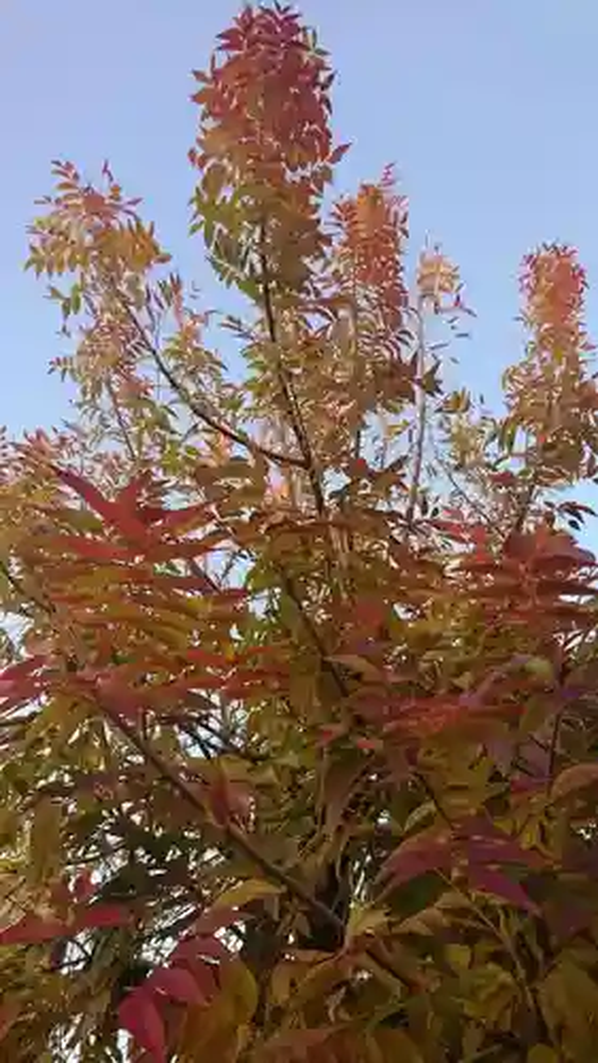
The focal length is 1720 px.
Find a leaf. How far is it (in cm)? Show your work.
Position in the image: (245, 893)
Opposite edges: (213, 904), (279, 887)
Span in pixels = √((279 - 213)² + (904 - 887)²) = 68 px
True span ≈ 4.9 cm
Depth = focal length · true span / span in pixels = 1720 · 4.9 / 68 = 123.9 cm
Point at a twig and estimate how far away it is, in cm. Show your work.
Position in the image: (250, 845)
Opposite edges: (101, 704), (420, 985)
Span in pixels = √((420 - 101)² + (985 - 704)²) = 425 px
True span ≈ 33.7 cm
Depth = focal length · true span / span in pixels = 1720 · 33.7 / 425 = 136.4 cm
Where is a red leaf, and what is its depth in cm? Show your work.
Position in the image: (501, 887)
Opposite edges: (469, 870), (539, 910)
Span in pixels = √((539 - 469)² + (910 - 870)²) = 81 px
True span ≈ 5.7 cm
Depth = focal length · true span / span in pixels = 1720 · 5.7 / 81 = 121.0 cm
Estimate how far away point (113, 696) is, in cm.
127.6
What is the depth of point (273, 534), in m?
1.583
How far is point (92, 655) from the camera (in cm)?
140.0
